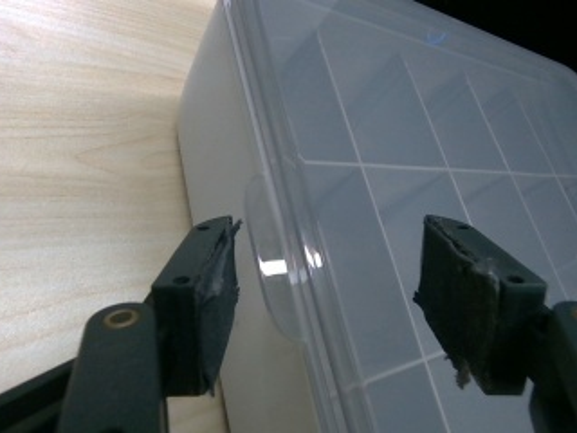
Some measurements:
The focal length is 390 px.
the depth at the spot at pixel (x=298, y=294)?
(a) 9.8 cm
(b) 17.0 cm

a

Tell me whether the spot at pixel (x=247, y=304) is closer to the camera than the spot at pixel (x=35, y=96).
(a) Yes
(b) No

a

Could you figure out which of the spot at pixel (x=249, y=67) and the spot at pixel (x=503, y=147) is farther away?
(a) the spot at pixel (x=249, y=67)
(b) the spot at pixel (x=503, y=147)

b

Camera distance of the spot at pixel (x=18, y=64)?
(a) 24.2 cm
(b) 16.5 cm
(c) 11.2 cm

b

